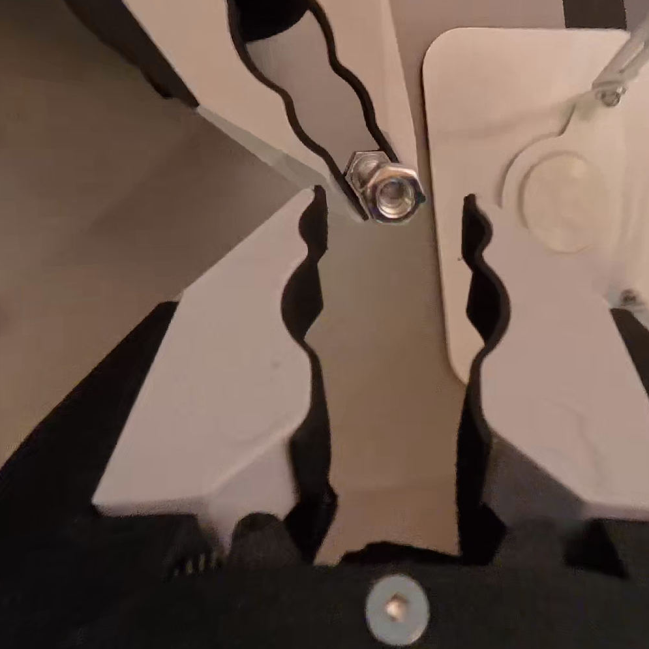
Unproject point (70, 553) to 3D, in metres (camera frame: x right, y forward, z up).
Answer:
(-0.027, 0.066, -0.024)

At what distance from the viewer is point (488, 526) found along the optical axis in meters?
0.33

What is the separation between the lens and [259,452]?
7.3 cm

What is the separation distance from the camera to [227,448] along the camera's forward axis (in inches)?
2.91

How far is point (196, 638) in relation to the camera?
54 mm

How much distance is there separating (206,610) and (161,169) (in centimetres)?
27.1

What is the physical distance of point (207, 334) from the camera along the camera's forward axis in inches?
3.58

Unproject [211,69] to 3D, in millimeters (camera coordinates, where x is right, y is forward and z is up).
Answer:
(-33, 155, 78)

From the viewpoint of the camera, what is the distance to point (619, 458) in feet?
0.22

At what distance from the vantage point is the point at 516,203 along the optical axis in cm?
30.6

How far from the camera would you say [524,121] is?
304 mm

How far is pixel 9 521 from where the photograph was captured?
70 mm

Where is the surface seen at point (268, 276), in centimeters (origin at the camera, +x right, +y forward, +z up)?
(-1.0, 10.2, 1.0)
